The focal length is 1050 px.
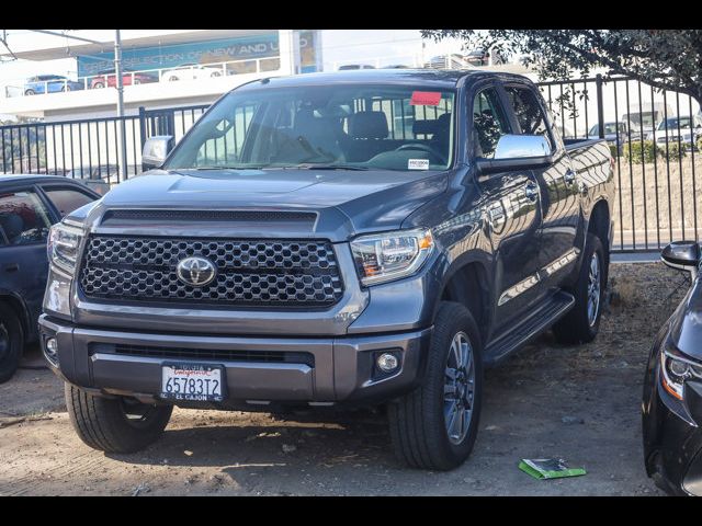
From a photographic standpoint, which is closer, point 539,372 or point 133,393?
point 133,393

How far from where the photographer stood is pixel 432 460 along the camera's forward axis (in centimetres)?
501

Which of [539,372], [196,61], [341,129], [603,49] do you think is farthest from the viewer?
[196,61]

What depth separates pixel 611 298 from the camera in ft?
31.6

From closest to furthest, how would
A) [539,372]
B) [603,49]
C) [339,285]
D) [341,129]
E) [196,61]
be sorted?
[339,285]
[341,129]
[539,372]
[603,49]
[196,61]

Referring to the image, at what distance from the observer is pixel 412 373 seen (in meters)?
4.70

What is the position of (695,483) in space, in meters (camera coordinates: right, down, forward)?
(1.29, 0.83, 3.92)

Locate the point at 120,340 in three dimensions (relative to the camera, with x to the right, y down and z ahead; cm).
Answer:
(-107, 36, 486)

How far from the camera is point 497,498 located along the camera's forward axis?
15.8 ft

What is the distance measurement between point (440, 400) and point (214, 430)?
5.81ft

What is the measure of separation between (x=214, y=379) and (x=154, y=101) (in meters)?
58.1

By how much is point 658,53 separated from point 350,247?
4.33 m

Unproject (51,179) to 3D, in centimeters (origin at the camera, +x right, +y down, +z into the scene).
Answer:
(-248, -69, 865)

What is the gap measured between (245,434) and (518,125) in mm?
2688

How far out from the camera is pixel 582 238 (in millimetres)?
7730

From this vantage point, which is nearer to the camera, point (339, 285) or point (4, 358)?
point (339, 285)

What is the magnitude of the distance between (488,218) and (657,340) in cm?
133

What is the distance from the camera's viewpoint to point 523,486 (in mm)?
4977

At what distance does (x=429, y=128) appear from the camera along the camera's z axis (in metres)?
5.96

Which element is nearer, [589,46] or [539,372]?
[539,372]

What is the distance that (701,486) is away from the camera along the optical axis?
390cm

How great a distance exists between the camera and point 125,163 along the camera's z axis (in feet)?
47.1

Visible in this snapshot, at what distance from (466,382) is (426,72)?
2.17 meters
